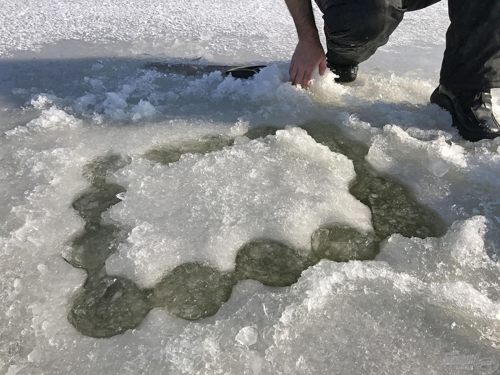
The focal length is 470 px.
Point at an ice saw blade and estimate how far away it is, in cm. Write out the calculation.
Location: (205, 68)
Edges: (144, 66), (265, 66)
Span in pixels = 265 - 144 = 121 px
True span ≈ 44.1 cm
Depth = focal length × true span / span in pixels = 470 × 44.1 / 121 = 171.3 cm
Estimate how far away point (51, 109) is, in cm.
149.9
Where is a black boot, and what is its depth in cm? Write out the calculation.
Location: (343, 72)
Edges: (326, 67), (357, 75)
Span in pixels = √((357 - 326)² + (75 - 67)²) = 32 px
True span ≈ 10.9 cm
Depth = focal length × true span / span in pixels = 470 × 10.9 / 32 = 160.1 cm
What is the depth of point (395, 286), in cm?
104.9
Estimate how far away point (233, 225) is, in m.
1.17
